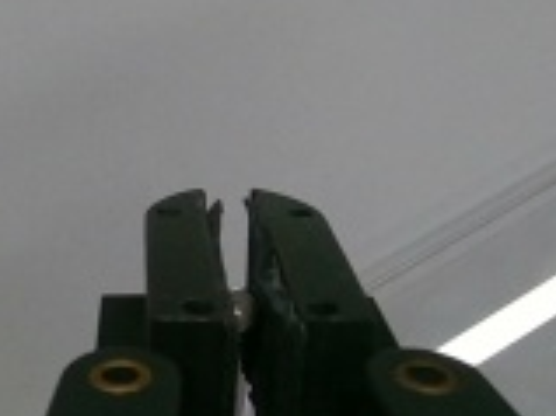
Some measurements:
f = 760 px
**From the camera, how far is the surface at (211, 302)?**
The range from the camera to the surface at (211, 302) is 3.2 inches.

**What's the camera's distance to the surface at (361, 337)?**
From the viewpoint of this photo, the surface at (361, 337) is 3.1 inches away.

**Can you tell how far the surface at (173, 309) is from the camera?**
The surface at (173, 309) is at a depth of 3.2 inches.

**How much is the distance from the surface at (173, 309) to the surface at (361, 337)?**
Taking depth into account, the surface at (173, 309) and the surface at (361, 337) are 0.8 inches apart.

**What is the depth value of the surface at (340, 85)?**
The surface at (340, 85) appears at a camera distance of 7.9 inches.

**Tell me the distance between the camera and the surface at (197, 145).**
The range from the camera to the surface at (197, 145) is 7.4 inches.

